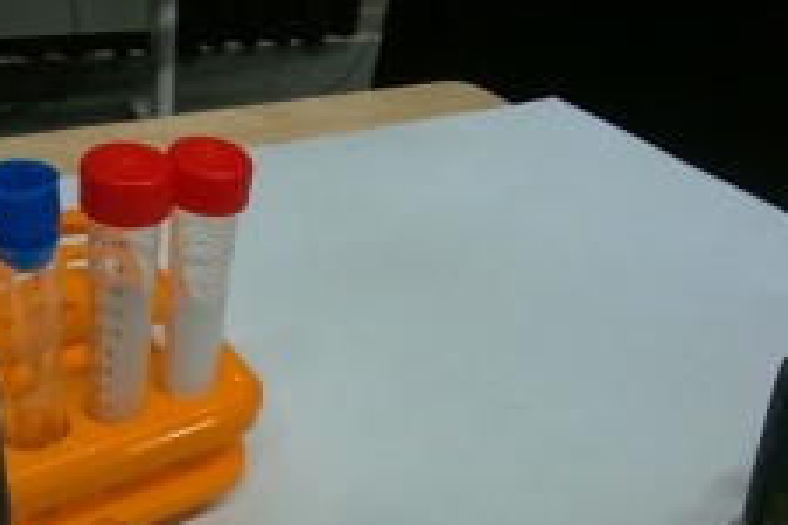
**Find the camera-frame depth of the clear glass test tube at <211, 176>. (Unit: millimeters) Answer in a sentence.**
I'd estimate 175mm.

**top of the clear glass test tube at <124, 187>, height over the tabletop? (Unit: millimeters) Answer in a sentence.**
It reaches 121mm.

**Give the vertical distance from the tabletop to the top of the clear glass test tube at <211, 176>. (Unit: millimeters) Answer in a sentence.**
Its top is 119mm up.

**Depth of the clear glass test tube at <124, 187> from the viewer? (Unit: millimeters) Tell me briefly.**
162mm or so.

